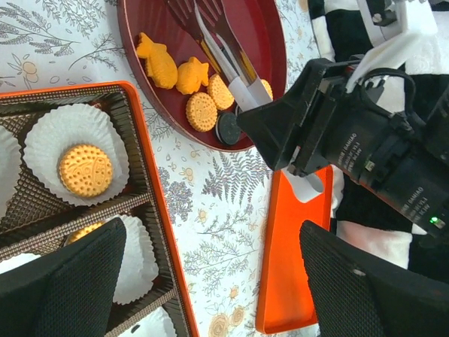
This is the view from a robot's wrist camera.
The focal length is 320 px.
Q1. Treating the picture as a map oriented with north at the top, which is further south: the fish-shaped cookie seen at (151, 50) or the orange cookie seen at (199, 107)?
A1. the orange cookie

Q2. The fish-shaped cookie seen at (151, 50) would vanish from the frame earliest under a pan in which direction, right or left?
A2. right

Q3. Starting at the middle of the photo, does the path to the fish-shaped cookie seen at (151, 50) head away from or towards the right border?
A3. away from

